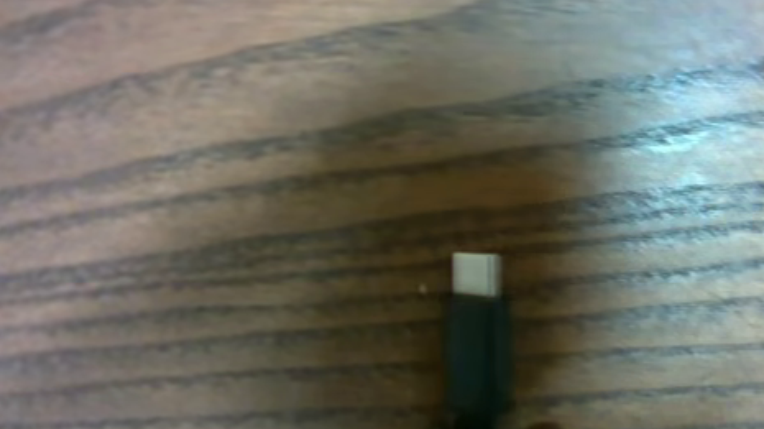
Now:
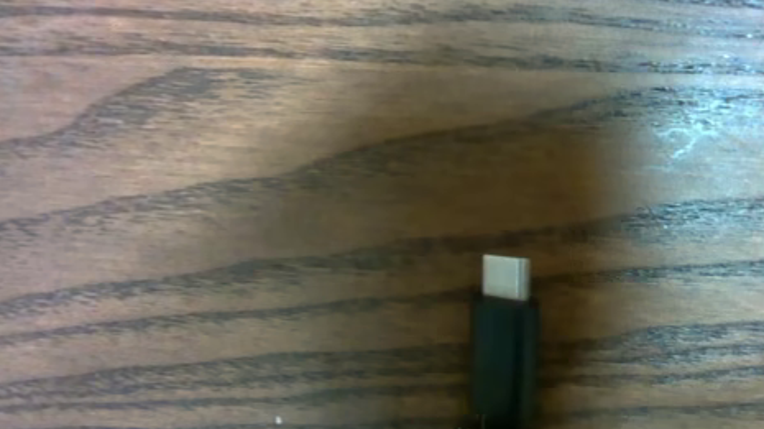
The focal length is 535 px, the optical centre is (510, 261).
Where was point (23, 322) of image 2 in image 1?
[138, 191]
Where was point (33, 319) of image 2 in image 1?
[150, 187]
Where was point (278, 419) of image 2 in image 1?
[422, 287]
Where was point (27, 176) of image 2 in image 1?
[152, 27]
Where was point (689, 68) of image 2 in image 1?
out of view
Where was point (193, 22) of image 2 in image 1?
out of view
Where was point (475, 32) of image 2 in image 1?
out of view
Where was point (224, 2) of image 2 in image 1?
out of view
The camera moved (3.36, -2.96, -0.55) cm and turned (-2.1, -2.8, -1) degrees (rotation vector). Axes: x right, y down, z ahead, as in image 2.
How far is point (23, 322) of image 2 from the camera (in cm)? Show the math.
Same point in image 1: (138, 191)
Lens distortion: small
Corrected for the turn = (138, 191) rotated by (2.1, 2.8, 1) degrees = (175, 167)
Parallax in y = 167 - 322 = -155 px
Pixels from centre = 167 - 261 = -94 px
Depth = (focal length * move down - pixels from centre * move ahead) / parallax = (535 * (-2.96) - (-94) * (-0.55)) / (-155) = (-1583.6 - 51.7) / (-155) = -1635.3 / (-155) = 10.6 cm
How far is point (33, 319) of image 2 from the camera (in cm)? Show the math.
Same point in image 1: (150, 187)
Lens distortion: small
Corrected for the turn = (150, 187) rotated by (2.1, 2.8, 1) degrees = (186, 164)
Parallax in y = 164 - 319 = -155 px
Pixels from centre = 164 - 261 = -97 px
Depth = (focal length * move down - pixels from centre * move ahead) / parallax = (535 * (-2.96) - (-97) * (-0.55)) / (-155) = (-1583.6 - 53.35) / (-155) = -1636.95 / (-155) = 10.6 cm
